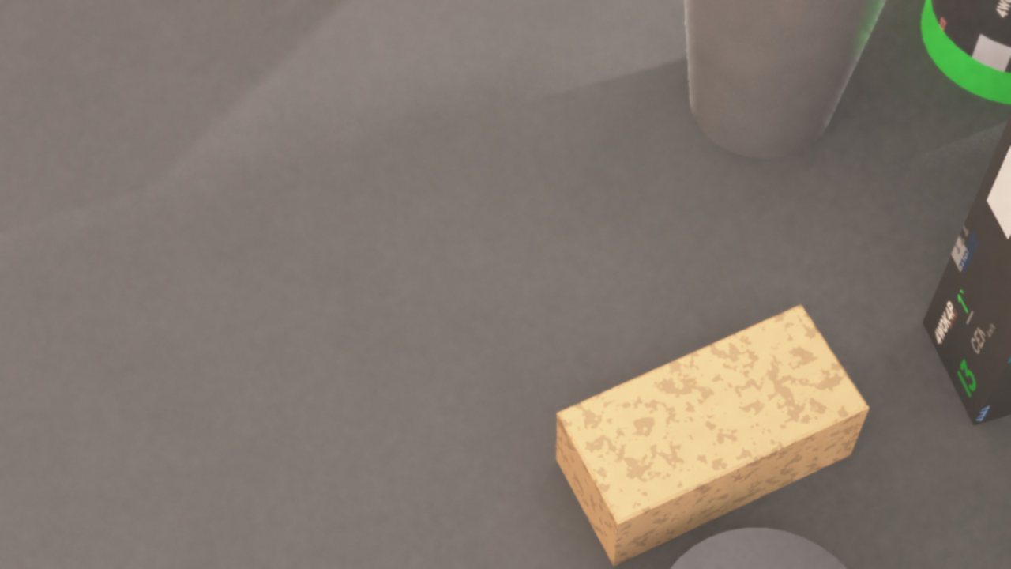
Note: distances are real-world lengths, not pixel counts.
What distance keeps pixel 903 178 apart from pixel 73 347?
0.851ft

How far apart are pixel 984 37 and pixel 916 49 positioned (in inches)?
1.33

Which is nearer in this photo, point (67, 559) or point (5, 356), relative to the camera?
point (67, 559)

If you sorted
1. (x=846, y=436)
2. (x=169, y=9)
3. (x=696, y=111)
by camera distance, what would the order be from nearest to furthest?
(x=846, y=436), (x=696, y=111), (x=169, y=9)

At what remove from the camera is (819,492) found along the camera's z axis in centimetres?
44.1

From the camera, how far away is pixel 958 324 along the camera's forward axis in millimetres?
441

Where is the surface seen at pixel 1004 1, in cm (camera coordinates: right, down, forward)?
(14.9, -8.4, 47.1)

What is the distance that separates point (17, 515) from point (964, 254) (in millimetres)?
271

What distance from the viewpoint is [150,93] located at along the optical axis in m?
0.517

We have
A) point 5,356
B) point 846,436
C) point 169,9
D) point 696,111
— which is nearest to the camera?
point 846,436

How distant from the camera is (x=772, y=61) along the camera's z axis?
44.6 cm

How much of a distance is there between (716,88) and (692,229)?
0.044m

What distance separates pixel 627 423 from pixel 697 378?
0.023 meters

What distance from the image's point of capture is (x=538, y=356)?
1.524ft

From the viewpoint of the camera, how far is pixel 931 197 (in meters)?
0.489

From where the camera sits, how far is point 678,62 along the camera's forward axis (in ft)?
1.699

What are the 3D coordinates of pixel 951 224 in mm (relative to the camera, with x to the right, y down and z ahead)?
(137, -19, 484)

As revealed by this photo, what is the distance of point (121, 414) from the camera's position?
1.504 feet

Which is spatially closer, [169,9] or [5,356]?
[5,356]

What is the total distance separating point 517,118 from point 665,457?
14.3cm

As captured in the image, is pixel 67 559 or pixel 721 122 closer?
pixel 67 559

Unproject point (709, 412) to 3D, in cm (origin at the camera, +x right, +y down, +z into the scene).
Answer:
(5.4, 3.4, 41.8)

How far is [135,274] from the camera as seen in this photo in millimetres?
482
